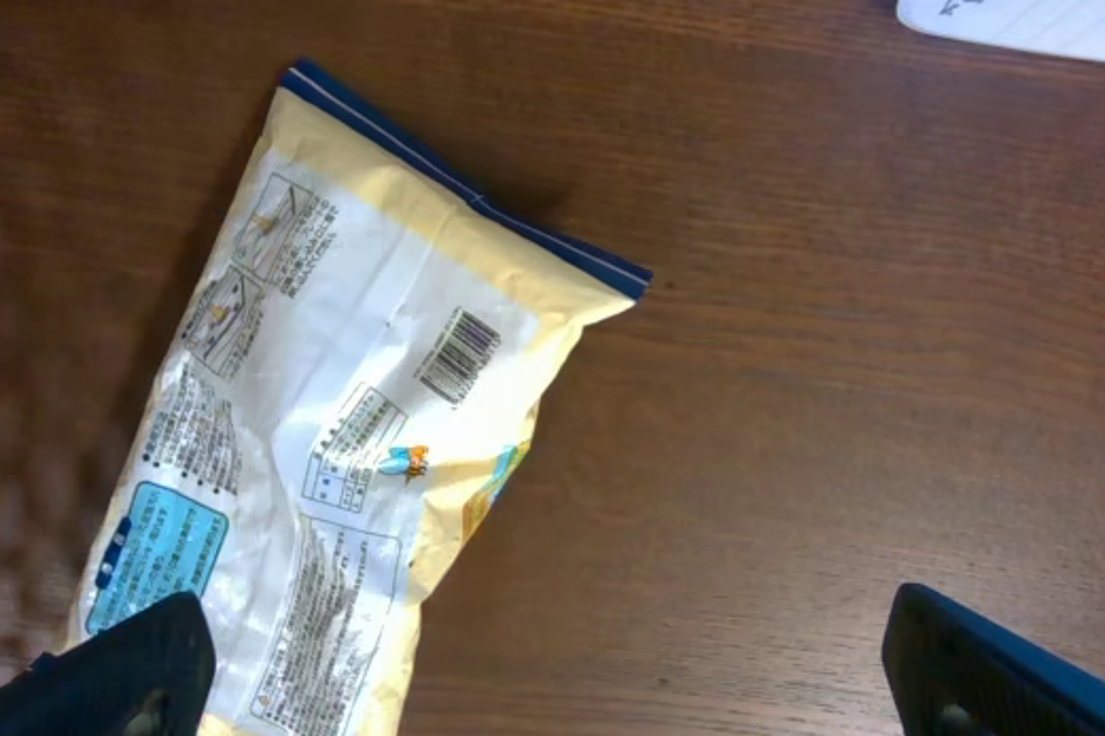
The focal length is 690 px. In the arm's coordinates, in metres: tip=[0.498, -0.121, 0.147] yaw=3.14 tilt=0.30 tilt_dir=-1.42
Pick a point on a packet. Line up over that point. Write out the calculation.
Packet: at (393, 306)
Going straight down, the gripper lands at: (571, 410)
Gap right in the image ≈ -0.053 m
Gap up in the image ≈ 0.038 m
Image right, in the arm's axes = (cos(yaw), sin(yaw)) = (cos(3.14), sin(3.14)) = (-1.000, 0.002)
Image up, in the arm's axes = (-sin(yaw), cos(yaw)) = (-0.002, -1.000)
Move = gap right × image right + gap up × image up = -0.053 × (-1.000, 0.002) + 0.038 × (-0.002, -1.000) = (0.053, -0.038) m
New position = tip + move = (0.498, -0.121) + (0.053, -0.038) = (0.551, -0.159) m
Distance to move = √(0.053² + (-0.038)²) = 0.065 m
Lined up before moving (within 0.02 m)? 0.065 ≥ 0.02, so no
